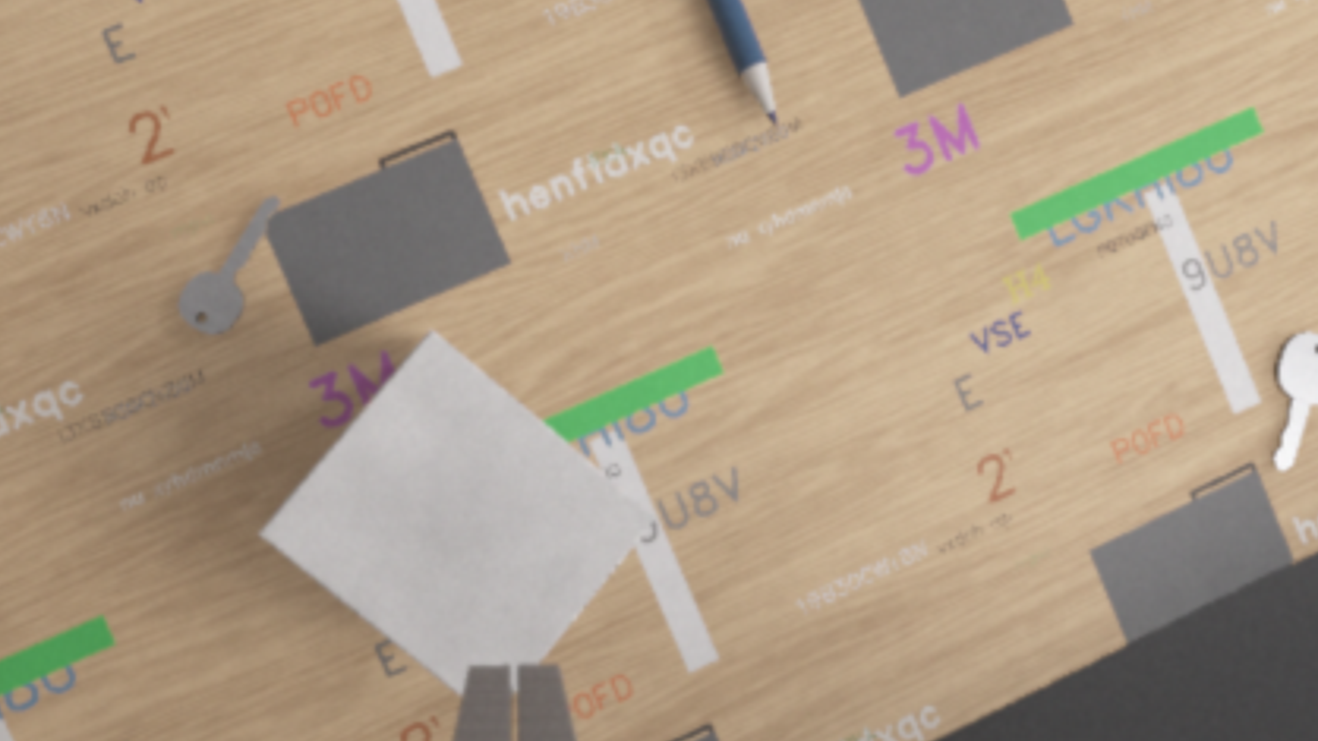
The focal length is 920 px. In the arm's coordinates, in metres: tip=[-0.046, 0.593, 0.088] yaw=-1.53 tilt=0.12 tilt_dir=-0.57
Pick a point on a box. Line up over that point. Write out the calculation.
Box: at (458, 521)
Where the gripper would land: (484, 557)
Gap right in the image ≈ -0.007 m
Gap up in the image ≈ 0.009 m
Image right, in the arm's axes = (cos(yaw), sin(yaw)) = (cos(-1.53), sin(-1.53)) = (0.041, -0.999)
Image up, in the arm's axes = (-sin(yaw), cos(yaw)) = (0.999, 0.041)
Move = gap right × image right + gap up × image up = -0.007 × (0.041, -0.999) + 0.009 × (0.999, 0.041) = (0.009, 0.007) m
New position = tip + move = (-0.046, 0.593) + (0.009, 0.007) = (-0.037, 0.600) m
Length of the move = √(0.009² + 0.007²) = 0.011 m
Already lined up (within 0.02 m)? 0.011 < 0.02, so yes
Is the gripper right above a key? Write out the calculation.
Key: at (222, 285)
Where the gripper would land: (484, 557)
Gap right in the image ≈ -0.086 m
Gap up in the image ≈ 0.080 m
Image right, in the arm's axes = (cos(yaw), sin(yaw)) = (cos(-1.53), sin(-1.53)) = (0.041, -0.999)
Image up, in the arm's axes = (-sin(yaw), cos(yaw)) = (0.999, 0.041)
Move = gap right × image right + gap up × image up = -0.086 × (0.041, -0.999) + 0.080 × (0.999, 0.041) = (0.076, 0.089) m
New position = tip + move = (-0.046, 0.593) + (0.076, 0.089) = (0.030, 0.682) m
Length of the move = √(0.076² + 0.089²) = 0.117 m
Lined up (within 0.02 m)? 0.117 ≥ 0.02, so no
